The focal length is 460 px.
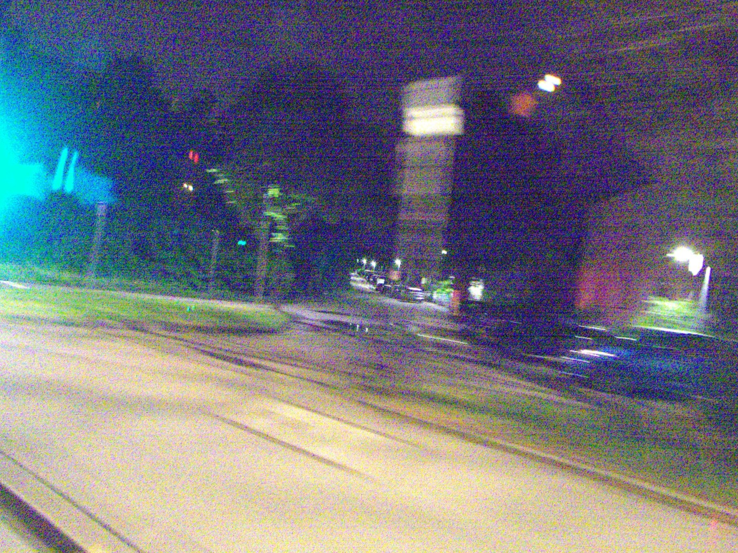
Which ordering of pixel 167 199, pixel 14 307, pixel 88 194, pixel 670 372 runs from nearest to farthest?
pixel 14 307 → pixel 670 372 → pixel 88 194 → pixel 167 199

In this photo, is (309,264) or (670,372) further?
(309,264)

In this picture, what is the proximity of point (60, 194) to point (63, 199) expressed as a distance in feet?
3.91

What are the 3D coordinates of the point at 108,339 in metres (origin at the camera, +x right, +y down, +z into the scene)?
(-4.36, 1.02, 7.50)

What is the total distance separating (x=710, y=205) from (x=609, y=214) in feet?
76.6

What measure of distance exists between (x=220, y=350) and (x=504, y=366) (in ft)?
24.1

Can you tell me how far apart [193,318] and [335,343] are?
3.68 meters

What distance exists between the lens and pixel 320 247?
1914 inches

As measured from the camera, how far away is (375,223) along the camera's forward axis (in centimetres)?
1723

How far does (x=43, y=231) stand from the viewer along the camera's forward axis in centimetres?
2815

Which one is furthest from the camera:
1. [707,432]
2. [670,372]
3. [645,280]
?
[645,280]

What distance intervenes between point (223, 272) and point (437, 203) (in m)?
15.9

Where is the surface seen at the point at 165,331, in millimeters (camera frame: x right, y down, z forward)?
(-4380, 1128, 9678)

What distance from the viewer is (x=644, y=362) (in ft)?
32.6

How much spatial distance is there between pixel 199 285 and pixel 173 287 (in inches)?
85.8

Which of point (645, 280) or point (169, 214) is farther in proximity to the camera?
point (169, 214)

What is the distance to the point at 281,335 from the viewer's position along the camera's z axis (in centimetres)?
1242

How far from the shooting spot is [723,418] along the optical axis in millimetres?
6127

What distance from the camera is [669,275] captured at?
21.4 m

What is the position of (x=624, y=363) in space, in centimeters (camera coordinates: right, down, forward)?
(554, 183, 995)

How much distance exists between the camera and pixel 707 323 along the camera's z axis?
5.66 m

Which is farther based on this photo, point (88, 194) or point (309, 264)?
point (309, 264)

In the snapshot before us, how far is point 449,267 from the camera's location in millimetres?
29737
